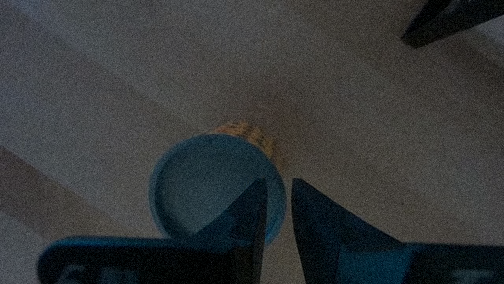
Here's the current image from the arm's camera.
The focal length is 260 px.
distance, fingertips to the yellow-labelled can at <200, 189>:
41 millimeters
